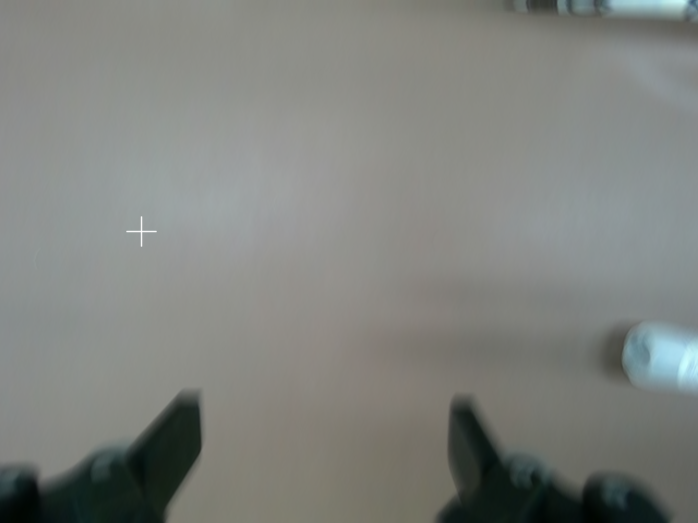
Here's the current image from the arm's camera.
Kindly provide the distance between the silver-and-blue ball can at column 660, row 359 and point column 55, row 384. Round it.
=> 35 inches.
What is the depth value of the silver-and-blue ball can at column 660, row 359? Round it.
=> 23 inches.
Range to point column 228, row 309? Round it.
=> 25 inches.
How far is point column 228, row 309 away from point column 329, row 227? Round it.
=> 8 inches.
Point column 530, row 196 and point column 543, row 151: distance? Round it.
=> 3 inches.
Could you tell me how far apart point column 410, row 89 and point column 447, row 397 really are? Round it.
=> 18 inches.
